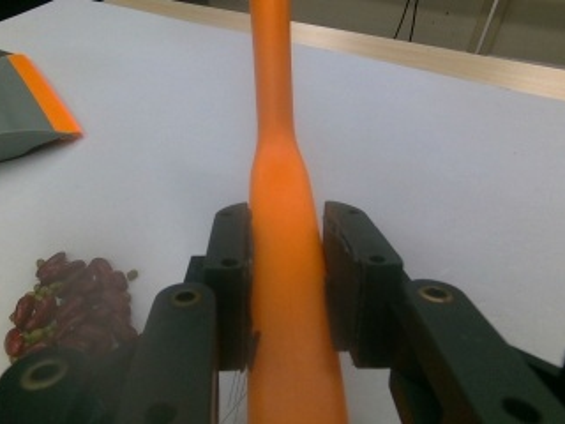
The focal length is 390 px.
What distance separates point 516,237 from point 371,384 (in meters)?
0.114

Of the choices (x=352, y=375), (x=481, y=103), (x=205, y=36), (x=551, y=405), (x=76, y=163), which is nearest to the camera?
(x=551, y=405)

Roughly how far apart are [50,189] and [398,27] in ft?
4.344

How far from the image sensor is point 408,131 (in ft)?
0.887

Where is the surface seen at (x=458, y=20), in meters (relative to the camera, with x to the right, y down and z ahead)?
(0.547, -0.601, 1.241)

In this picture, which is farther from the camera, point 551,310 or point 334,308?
point 551,310

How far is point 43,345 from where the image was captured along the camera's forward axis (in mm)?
157

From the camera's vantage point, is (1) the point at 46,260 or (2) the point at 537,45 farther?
(2) the point at 537,45

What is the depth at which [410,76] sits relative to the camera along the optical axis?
0.324 metres

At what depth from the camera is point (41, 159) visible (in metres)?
0.251

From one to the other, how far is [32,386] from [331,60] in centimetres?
34.6

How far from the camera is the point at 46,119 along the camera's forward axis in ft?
0.889

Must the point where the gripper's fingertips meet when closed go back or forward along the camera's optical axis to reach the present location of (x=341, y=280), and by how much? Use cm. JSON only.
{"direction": "back", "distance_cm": 2.6}

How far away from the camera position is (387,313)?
0.258 feet

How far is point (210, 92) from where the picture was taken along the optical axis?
31.1 centimetres

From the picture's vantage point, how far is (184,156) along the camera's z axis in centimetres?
25.2

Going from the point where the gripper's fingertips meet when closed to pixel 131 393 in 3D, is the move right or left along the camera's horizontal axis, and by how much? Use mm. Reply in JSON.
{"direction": "left", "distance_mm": 19}

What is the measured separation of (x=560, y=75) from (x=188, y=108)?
0.332 m

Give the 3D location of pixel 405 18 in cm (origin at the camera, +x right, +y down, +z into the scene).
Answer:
(39.2, -62.3, 126.4)

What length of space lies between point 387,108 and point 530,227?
5.02 inches

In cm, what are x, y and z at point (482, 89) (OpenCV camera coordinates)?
(15.4, -9.5, 30.9)

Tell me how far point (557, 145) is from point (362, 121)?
122mm

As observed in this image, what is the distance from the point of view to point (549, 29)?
3.804ft

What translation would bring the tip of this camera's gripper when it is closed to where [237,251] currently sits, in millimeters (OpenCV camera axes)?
(-9, 2, -30)

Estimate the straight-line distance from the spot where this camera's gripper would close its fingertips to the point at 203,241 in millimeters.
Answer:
98

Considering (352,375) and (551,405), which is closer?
(551,405)

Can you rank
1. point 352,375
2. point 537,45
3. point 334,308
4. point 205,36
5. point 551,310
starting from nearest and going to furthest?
point 334,308 → point 352,375 → point 551,310 → point 205,36 → point 537,45
